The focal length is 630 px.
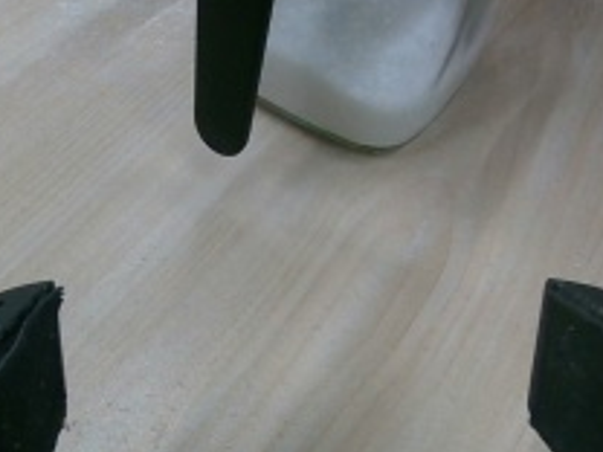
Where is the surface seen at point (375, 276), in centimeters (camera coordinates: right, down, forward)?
(1.9, 1.3, 16.5)

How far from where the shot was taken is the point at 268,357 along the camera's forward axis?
147 mm

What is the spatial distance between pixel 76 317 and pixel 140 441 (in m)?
0.036

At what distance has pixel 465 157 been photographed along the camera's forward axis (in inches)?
7.63

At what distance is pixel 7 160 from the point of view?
0.175 m

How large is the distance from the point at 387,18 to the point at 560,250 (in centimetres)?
7.7

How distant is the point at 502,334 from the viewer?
0.520 feet

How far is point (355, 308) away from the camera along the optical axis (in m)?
0.158

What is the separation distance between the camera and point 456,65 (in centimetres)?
19.0

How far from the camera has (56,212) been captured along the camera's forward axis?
166 mm

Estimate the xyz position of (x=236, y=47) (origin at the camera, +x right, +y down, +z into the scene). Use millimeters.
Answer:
(-14, -38, 138)

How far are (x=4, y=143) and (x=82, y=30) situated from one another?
0.055 m

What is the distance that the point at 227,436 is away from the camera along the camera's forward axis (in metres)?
0.135

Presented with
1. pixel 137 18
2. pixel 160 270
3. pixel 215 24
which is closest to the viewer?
pixel 215 24

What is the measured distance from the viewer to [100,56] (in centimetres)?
20.5

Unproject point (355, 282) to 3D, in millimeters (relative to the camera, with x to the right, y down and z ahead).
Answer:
(13, 15, 163)

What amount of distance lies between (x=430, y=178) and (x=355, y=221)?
29mm

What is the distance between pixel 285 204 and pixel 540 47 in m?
0.117

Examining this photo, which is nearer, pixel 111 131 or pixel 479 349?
pixel 479 349

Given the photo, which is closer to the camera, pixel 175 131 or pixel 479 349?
pixel 479 349

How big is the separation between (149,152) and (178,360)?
6.7 cm

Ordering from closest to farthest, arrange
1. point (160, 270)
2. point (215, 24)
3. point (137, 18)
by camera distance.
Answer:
point (215, 24), point (160, 270), point (137, 18)

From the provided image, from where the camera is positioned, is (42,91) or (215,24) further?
(42,91)
